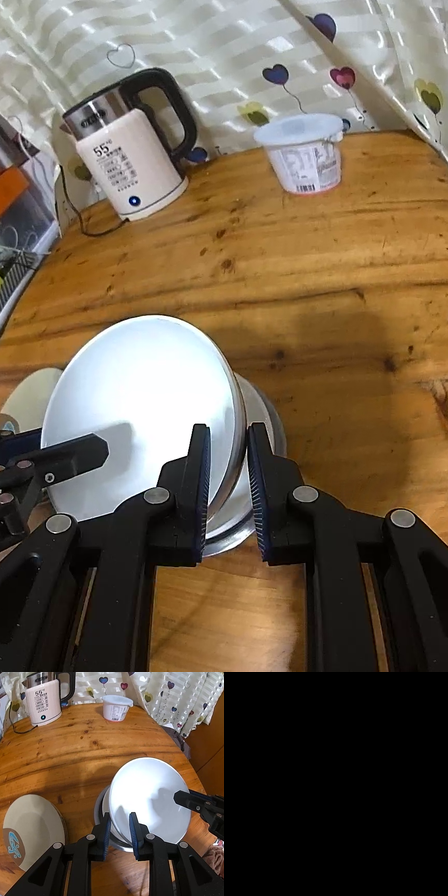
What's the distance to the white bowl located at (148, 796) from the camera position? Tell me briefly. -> Approximately 154 millimetres.
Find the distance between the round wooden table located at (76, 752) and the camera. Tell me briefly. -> Roughly 277 millimetres.
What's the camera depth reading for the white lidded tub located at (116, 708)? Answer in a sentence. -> That's 320 millimetres.
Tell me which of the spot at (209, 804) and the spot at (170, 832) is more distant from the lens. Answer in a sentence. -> The spot at (170, 832) is farther.
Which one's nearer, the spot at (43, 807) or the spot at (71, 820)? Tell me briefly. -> Closer: the spot at (43, 807)
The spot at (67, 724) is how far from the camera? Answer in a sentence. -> It's about 340 millimetres away.
